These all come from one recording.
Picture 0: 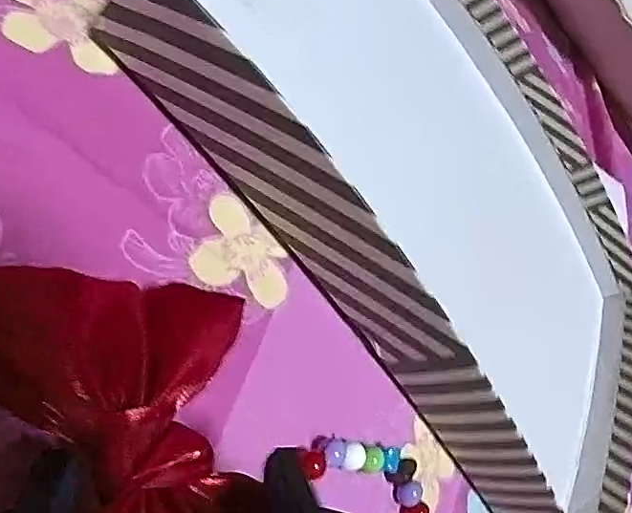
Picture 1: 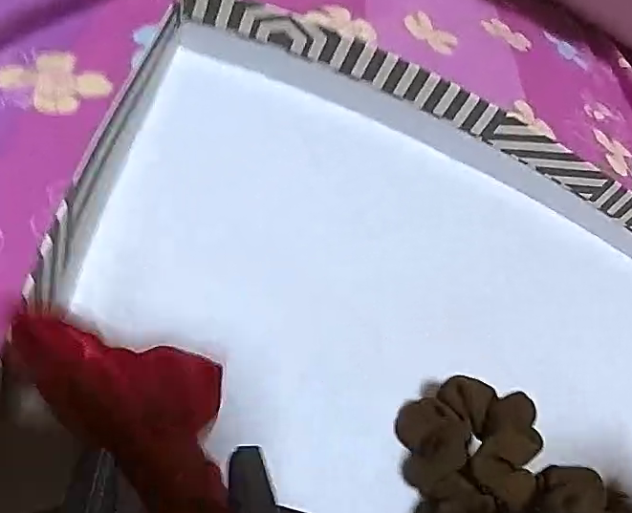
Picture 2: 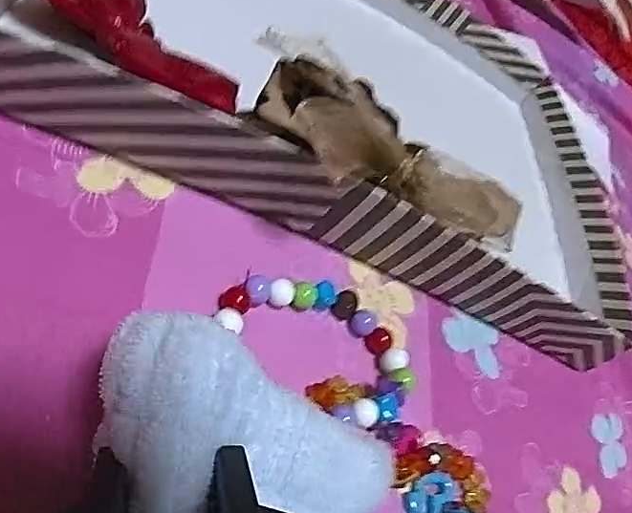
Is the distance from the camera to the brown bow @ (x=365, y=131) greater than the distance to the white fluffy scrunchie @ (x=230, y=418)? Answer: Yes
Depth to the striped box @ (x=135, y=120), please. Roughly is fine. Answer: 18 cm
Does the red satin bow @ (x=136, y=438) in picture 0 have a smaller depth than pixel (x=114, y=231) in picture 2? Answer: Yes
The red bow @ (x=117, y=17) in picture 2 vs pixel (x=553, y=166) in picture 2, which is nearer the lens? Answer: The red bow @ (x=117, y=17) in picture 2
